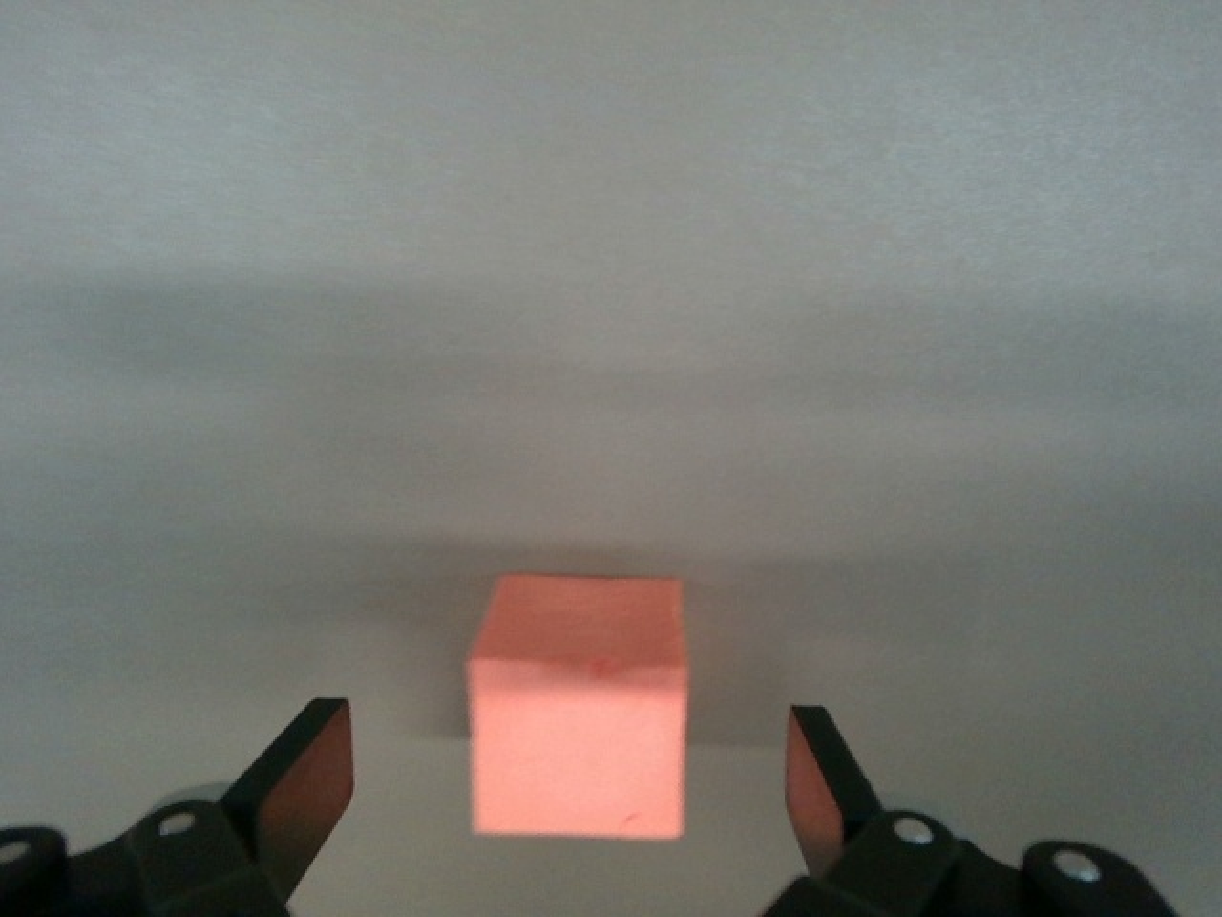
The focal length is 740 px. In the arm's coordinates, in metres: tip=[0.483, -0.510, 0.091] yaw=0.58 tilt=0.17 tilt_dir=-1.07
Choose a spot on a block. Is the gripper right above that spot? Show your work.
Block: pixel (579, 658)
Going straight down, the gripper lands at: (582, 643)
Offset right in the image ≈ -0.001 m
Offset up in the image ≈ -0.001 m
Image right, in the arm's axes = (cos(yaw), sin(yaw)) = (cos(0.58), sin(0.58)) = (0.836, 0.548)
Image up, in the arm's axes = (-sin(yaw), cos(yaw)) = (-0.548, 0.836)
Move = offset right · image right + offset up · image up = -0.001 · (0.836, 0.548) + (-0.001) · (-0.548, 0.836) = (0.000, -0.001) m
Goal = tip + move = (0.483, -0.510) + (0.000, -0.001) = (0.483, -0.511) m
Length of the move = √(0.000² + (-0.001)²) = 0.001 m
Lined up (within 0.02 m)? 0.001 < 0.02, so yes
